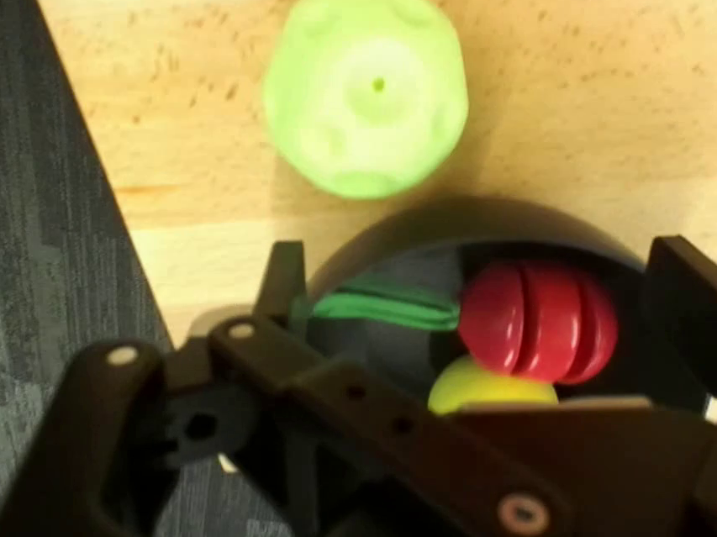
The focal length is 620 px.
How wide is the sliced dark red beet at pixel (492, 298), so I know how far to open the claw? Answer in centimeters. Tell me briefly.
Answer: About 2.5 cm.
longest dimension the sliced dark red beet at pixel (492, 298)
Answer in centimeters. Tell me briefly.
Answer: It's 4.1 cm long.
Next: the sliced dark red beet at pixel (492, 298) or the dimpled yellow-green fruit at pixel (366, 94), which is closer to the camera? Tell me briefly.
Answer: It's the dimpled yellow-green fruit.
